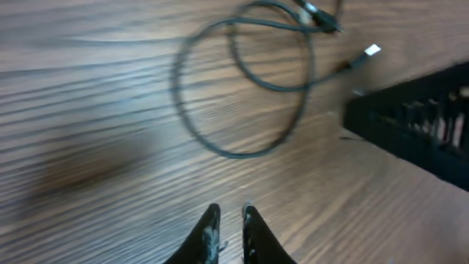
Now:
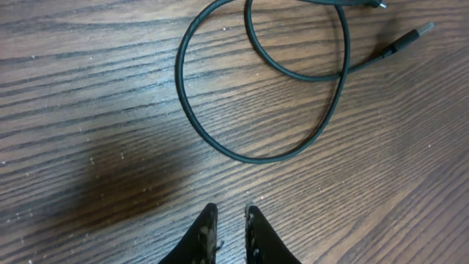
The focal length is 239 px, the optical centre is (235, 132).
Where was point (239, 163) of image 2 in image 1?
[224, 158]
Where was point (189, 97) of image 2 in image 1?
[183, 103]
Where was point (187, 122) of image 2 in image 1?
[183, 124]
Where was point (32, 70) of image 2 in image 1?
[54, 79]
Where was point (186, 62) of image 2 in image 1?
[182, 75]
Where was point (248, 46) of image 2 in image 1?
[232, 62]
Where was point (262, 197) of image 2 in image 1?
[243, 187]
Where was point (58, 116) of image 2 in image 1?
[76, 117]
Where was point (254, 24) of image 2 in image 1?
[237, 44]
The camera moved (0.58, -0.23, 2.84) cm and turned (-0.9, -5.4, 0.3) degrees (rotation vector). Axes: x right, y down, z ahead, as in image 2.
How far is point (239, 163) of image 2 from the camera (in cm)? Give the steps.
In image 1: (224, 158)
Lens distortion: small
With the camera's turn undone = (224, 158) rotated by (0.9, 5.4, -0.3) degrees = (247, 154)
Shift in y = 154 - 163 = -9 px, too small to triangulate
Depth by eye ~ 13.5 cm
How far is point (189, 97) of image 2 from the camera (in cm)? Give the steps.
In image 1: (183, 103)
Lens distortion: small
With the camera's turn undone = (183, 103) rotated by (0.9, 5.4, -0.3) degrees = (206, 100)
Shift in x = 206 - 189 = 17 px
Pixels from centre = 206 - 235 = -29 px
Depth = (focal length * move right - pixels from centre * move ahead) / shift = (239 * 0.58 - (-29) * 2.84) / 17 = (138.62 - (-82.36)) / 17 = 220.98 / 17 = 13.0 cm
